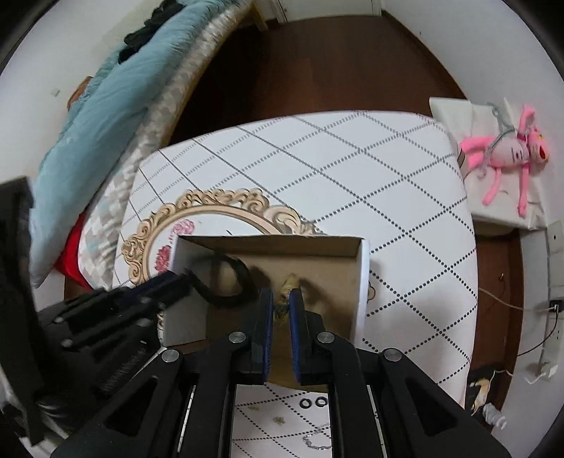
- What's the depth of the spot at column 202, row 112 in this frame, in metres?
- 1.021 metres
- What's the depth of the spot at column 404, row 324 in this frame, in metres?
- 0.179 metres
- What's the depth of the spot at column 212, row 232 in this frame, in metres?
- 0.272 metres
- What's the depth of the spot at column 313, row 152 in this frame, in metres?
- 0.256 metres
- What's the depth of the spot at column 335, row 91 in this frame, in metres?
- 0.805 metres
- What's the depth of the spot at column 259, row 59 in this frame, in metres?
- 1.040 metres
